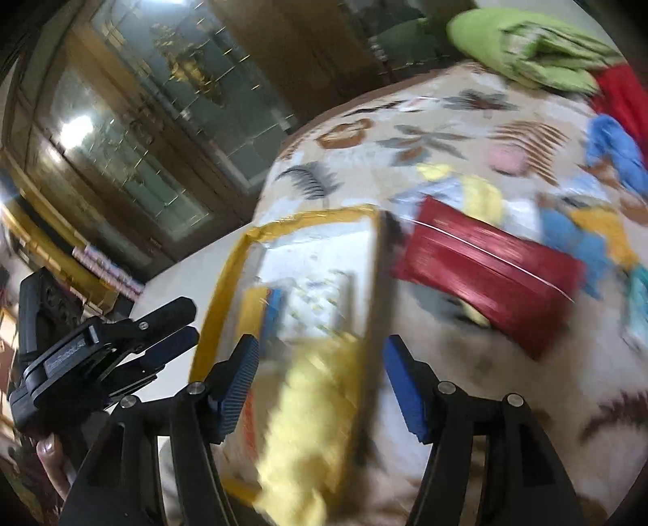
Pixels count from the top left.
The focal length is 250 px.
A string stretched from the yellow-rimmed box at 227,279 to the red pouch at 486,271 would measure 11.0 inches.
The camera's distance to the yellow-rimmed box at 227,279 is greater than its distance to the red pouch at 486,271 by 5.6 inches.
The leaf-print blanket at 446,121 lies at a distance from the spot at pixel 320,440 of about 18.4 inches.
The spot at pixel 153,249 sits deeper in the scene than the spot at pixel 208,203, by 14.4 inches.
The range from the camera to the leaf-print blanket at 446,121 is 13.0 inches.
